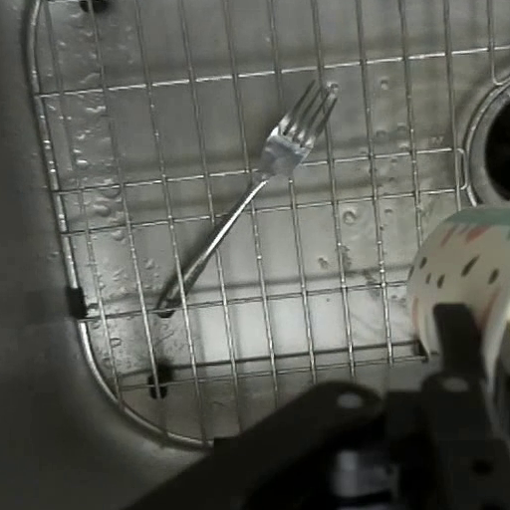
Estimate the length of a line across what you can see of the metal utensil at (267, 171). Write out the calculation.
Physical size ≈ 18.9 cm
Endpoints: (159, 316), (329, 90)
Size in the image = √((329 - 159)² + (316 - 90)²) = 283 px
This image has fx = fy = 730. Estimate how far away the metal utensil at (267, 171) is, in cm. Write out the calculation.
Distance from the camera = focal length · physical size / size in the image = 730 · 18.9 / 283 = 48.8 cm
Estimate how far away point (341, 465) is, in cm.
11.6
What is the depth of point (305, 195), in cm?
48.8
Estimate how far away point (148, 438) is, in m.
0.514
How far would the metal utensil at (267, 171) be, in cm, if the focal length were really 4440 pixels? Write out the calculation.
Distance from the camera = focal length · physical size / size in the image = 4440 · 18.9 / 283 = 296.5 cm
